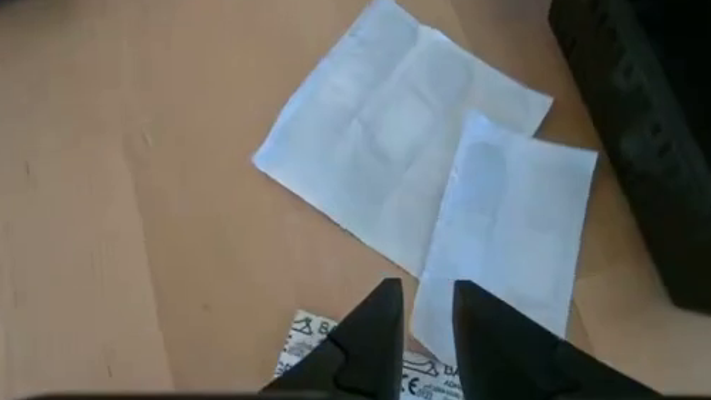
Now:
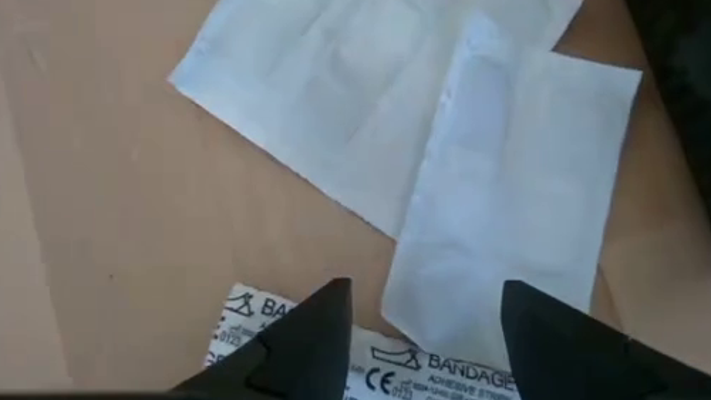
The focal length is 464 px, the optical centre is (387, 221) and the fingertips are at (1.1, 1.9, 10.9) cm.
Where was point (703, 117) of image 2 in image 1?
[640, 185]
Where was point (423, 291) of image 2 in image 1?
[440, 316]
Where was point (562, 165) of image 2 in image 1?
[539, 222]
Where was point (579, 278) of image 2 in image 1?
[557, 307]
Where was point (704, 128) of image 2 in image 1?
[642, 193]
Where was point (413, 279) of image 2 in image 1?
[432, 307]
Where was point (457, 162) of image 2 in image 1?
[463, 219]
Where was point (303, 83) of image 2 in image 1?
[348, 161]
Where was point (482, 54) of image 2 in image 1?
[481, 141]
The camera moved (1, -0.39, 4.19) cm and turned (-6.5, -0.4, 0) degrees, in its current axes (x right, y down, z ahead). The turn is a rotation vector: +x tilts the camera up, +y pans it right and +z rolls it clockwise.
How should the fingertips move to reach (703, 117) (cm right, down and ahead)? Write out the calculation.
Same point in image 1: (640, 185)
Lens distortion: small
With the camera's turn undone = (640, 185) rotated by (6.5, 0.4, 0) degrees = (648, 131)
Shift in x = 648 - 703 = -55 px
Pixels from centre = 648 - 387 = 261 px
Depth = (focal length · move right - pixels from centre · move ahead) / shift = (464 · 1 - 261 · 4.19) / (-55) = (464 - 1093.59) / (-55) = -629.59 / (-55) = 11.4 cm
Right of the camera = (x - centre x) · depth / focal length = (703 - 387) · 11.4 / 464 = 7.8 cm
Down from the camera = (y - centre y) · depth / focal length = (117 - 221) · 11.4 / 464 = -2.6 cm
Offset = (right, down, depth) - fingertips = (7.8, -2.6, 11.4) - (1.1, 1.9, 10.9) = (6.7, -4.5, 0.5) cm
Would the fingertips close on that exact spot? no
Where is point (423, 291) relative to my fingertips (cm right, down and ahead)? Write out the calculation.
Same point in image 1: (440, 316)
Lens distortion: small
With the camera's turn undone = (440, 316) rotated by (6.5, 0.4, 0) degrees = (442, 262)
Shift in y = 262 - 291 = -29 px
Pixels from centre = 262 - 221 = 41 px
Depth = (focal length · move down - pixels from centre · move ahead) / shift = (464 · (-0.39) - 41 · 4.19) / (-29) = (-180.96 - 171.79) / (-29) = -352.75 / (-29) = 12.2 cm
Right of the camera = (x - centre x) · depth / focal length = (423 - 387) · 12.2 / 464 = 0.9 cm
Down from the camera = (y - centre y) · depth / focal length = (291 - 221) · 12.2 / 464 = 1.8 cm
Offset = (right, down, depth) - fingertips = (0.9, 1.8, 12.2) - (1.1, 1.9, 10.9) = (-0.2, -0.1, 1.3) cm
Would the fingertips close on that exact spot? maybe
